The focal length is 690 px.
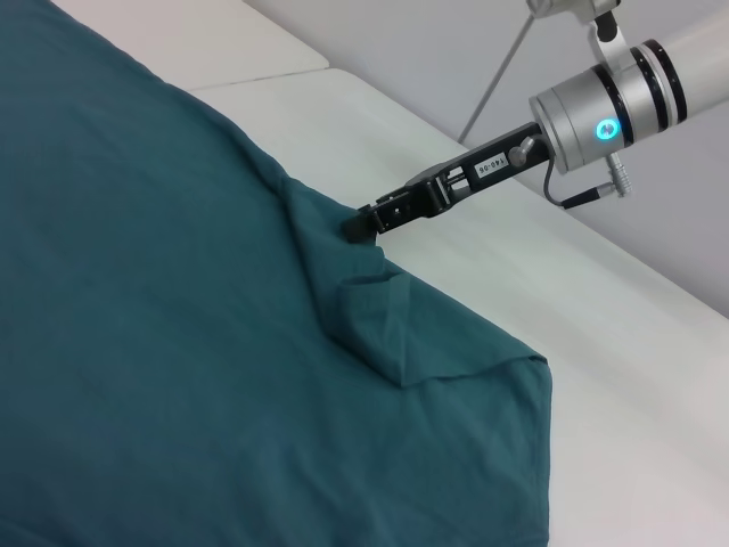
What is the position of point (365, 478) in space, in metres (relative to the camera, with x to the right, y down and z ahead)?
(0.004, 0.100, 0.344)

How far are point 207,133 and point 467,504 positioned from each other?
0.344 meters

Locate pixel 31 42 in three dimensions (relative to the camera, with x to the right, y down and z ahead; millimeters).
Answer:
(-252, -182, 543)

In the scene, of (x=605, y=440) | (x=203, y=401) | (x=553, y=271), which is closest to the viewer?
(x=203, y=401)

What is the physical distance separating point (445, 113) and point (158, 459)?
0.598m

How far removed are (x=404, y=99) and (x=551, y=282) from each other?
1.047ft

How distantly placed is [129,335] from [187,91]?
12.30 inches

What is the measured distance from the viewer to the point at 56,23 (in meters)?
0.588

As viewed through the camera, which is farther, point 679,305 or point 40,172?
point 679,305

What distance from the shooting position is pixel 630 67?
1.350 feet

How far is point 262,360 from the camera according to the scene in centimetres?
37.8

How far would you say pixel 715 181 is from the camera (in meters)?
0.699

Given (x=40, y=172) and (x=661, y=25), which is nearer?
(x=40, y=172)

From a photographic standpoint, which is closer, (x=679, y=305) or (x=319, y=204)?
(x=319, y=204)

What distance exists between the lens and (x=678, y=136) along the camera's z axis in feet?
2.289

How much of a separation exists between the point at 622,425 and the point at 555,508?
123 millimetres

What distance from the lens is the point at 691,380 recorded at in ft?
1.924

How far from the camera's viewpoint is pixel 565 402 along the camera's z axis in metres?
0.478

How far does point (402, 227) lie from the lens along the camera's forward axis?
575 millimetres

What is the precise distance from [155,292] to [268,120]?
0.941ft

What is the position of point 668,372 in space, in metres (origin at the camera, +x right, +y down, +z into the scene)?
(0.257, 0.079, 0.579)

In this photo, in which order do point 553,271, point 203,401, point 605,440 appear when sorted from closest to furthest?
1. point 203,401
2. point 605,440
3. point 553,271

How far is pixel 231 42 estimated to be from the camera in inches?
29.16
